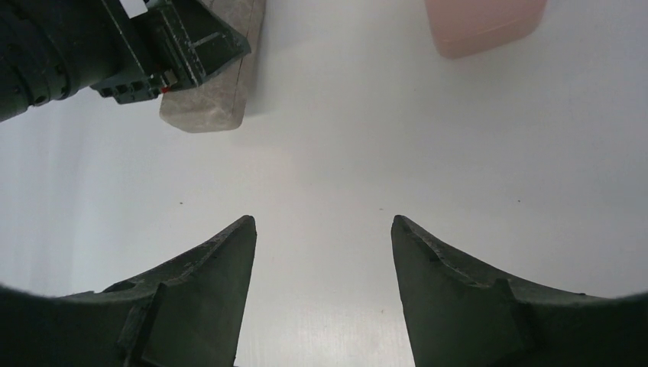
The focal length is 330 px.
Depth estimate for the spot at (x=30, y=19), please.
about 16.6 centimeters
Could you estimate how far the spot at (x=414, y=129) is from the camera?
about 24.9 centimeters
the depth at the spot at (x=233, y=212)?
about 31.9 centimeters
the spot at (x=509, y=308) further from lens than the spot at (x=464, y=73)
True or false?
false
